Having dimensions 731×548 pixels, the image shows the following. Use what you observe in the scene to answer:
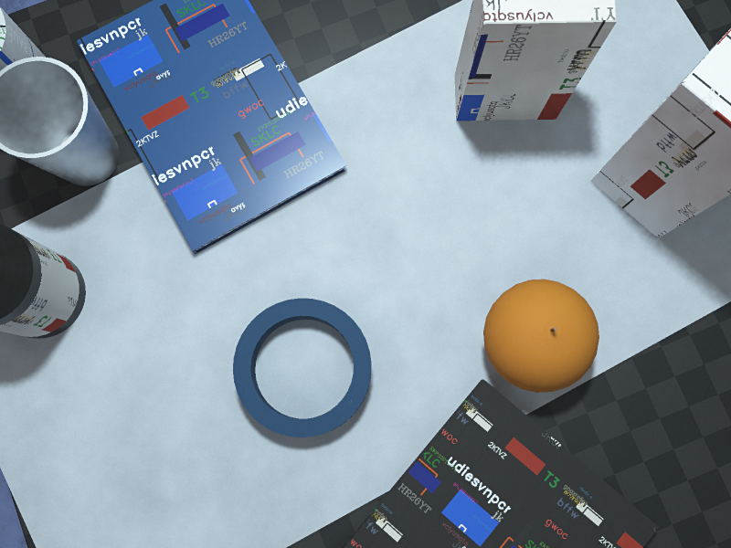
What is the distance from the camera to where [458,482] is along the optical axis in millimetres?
596

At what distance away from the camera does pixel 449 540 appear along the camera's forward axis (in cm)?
58.9

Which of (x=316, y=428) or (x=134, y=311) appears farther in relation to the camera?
(x=134, y=311)

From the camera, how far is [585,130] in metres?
0.66

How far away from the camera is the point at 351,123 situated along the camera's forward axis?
2.162 feet

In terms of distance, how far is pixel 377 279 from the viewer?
2.090ft

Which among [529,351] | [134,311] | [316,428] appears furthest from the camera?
[134,311]

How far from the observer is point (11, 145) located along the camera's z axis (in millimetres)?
570

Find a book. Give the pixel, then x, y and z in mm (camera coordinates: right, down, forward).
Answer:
(211, 112), at (-123, -128, 648)

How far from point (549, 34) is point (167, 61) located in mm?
312

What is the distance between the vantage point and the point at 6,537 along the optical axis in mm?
1295

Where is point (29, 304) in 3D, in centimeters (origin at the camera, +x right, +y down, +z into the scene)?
(-22.5, 2.1, 54.7)

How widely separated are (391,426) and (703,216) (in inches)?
11.67

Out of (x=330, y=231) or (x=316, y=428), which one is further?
(x=330, y=231)

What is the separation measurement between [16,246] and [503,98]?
0.36 meters

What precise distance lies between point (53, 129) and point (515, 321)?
38.4cm

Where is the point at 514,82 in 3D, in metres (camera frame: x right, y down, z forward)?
(0.107, -0.137, 0.583)

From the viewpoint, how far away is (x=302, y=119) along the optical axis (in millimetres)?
647

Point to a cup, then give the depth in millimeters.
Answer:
[51, 119], 627 millimeters
